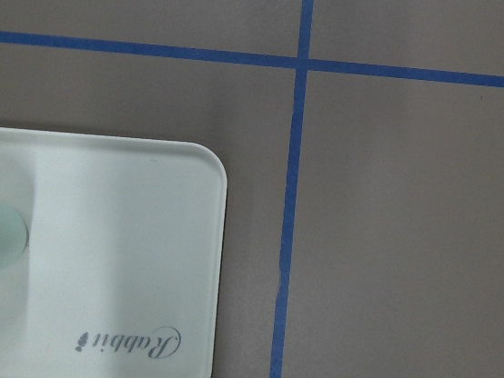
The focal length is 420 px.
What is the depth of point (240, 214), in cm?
36.8
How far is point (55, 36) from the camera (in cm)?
36.7
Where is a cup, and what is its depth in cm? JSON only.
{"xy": [9, 237], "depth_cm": 35.8}
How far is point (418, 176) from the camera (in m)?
0.37
